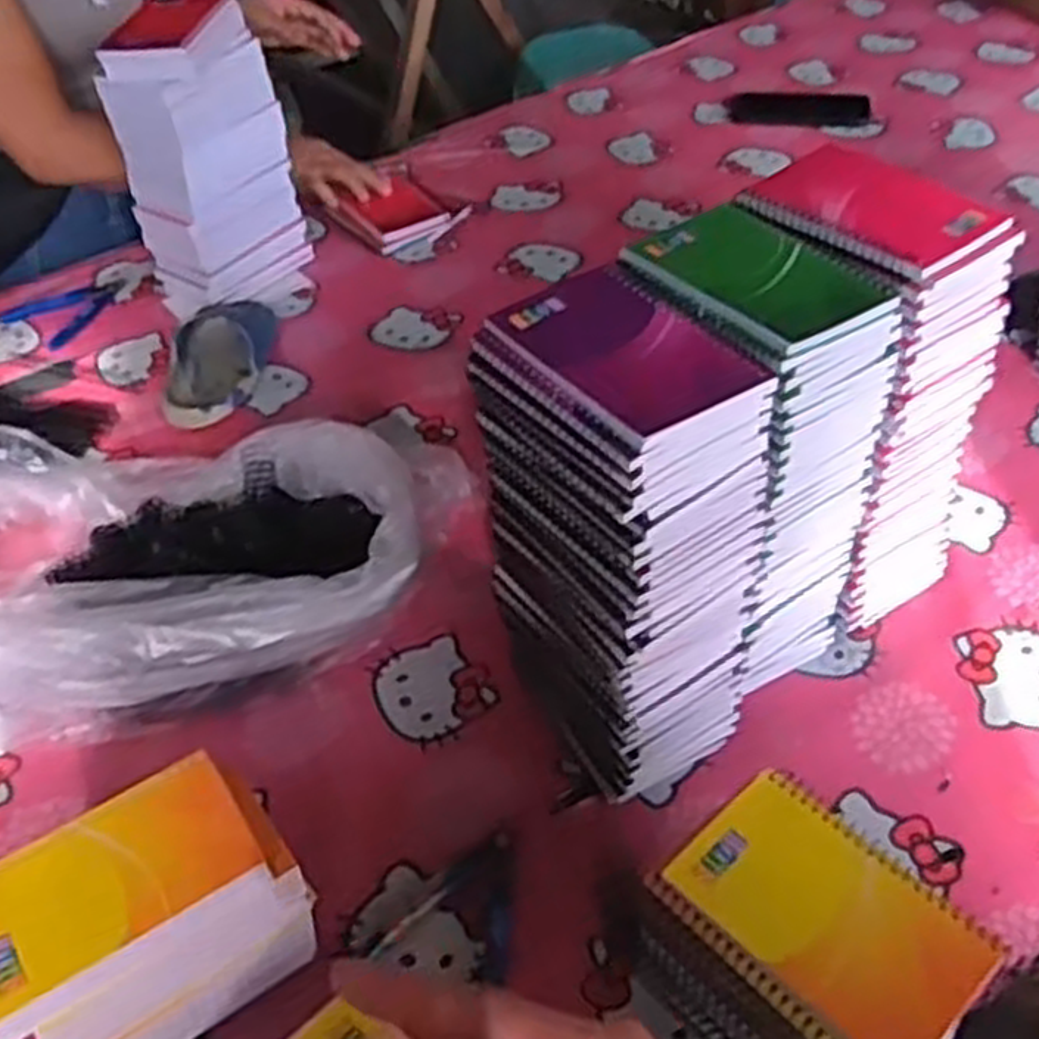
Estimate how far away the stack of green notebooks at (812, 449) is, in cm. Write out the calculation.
Opposite edges: (707, 209), (831, 643)
Real size: about 27.3 cm
Apparent size = sqrt((831 - 707)^2 + (643 - 209)^2) = 451 px
Focal length: about 1110 px
Depth = focal length * real size / apparent size = 1110 * 27.3 / 451 = 67.2 cm
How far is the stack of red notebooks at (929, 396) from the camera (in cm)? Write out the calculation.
Opposite edges: (825, 146), (933, 584)
Real size: about 29.0 cm
Apparent size = sqrt((933 - 825)^2 + (584 - 146)^2) = 451 px
Depth = focal length * real size / apparent size = 1110 * 29.0 / 451 = 71.4 cm
